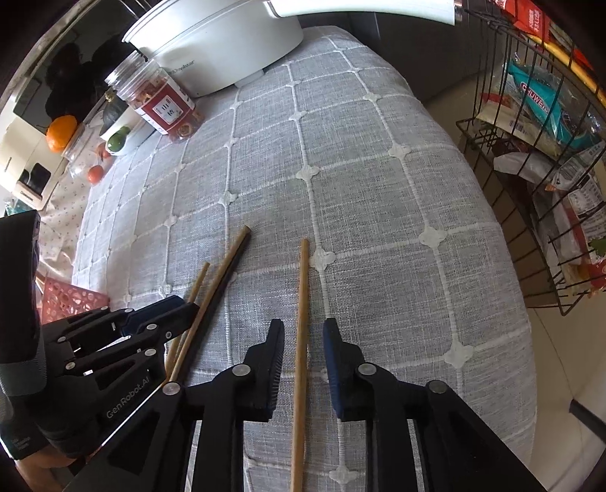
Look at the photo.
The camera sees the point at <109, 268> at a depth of 22.8cm.
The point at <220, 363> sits 14.9cm from the camera.
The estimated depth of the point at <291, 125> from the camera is 18.3cm.
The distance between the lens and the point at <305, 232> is 15.4cm.
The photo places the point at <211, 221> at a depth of 18.4cm.
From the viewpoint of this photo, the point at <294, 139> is 17.8cm away.
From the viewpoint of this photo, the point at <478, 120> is 19.3cm away.
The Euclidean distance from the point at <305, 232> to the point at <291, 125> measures 10.8cm.
